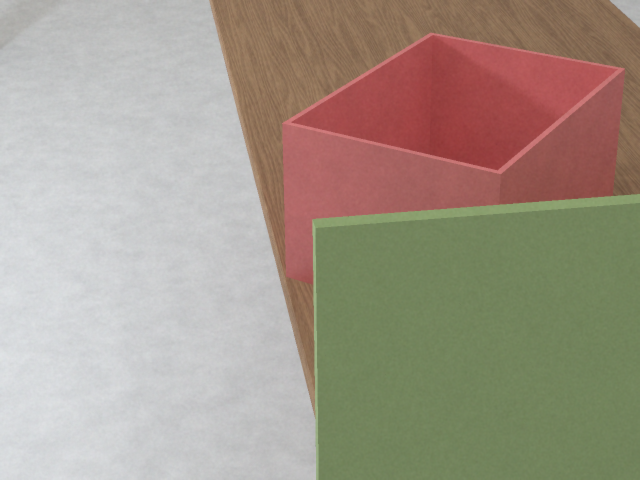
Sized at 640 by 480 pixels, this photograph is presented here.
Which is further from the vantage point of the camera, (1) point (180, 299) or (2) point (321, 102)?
(1) point (180, 299)

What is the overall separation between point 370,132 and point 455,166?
0.326 metres

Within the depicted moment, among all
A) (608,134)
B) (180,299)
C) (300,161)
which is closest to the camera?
(300,161)

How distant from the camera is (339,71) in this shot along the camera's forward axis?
249.3 centimetres

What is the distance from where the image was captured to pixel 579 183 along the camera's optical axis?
1.818 metres

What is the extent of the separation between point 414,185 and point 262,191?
1.484 feet

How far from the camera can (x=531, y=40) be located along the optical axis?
2.633 m

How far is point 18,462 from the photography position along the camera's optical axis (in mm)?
2620

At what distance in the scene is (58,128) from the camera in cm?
408.4

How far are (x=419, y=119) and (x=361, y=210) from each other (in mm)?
374

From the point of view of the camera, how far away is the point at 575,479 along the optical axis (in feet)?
5.077

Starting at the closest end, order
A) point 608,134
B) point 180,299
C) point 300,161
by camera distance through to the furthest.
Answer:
1. point 300,161
2. point 608,134
3. point 180,299

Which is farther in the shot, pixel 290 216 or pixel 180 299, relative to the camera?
pixel 180 299

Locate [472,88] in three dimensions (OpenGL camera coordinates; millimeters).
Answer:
(224, 222, -2002)

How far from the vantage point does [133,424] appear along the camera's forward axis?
8.950ft

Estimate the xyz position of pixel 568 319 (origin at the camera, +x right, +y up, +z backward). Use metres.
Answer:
(0.263, -0.084, -1.446)

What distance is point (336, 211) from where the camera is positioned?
172.0 centimetres

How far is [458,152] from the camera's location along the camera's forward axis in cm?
206.0

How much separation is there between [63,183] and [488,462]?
2.427 metres

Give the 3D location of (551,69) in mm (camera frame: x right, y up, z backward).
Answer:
(326, 240, -1921)

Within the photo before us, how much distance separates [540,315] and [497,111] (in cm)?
61.8

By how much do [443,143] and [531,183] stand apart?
0.419 meters
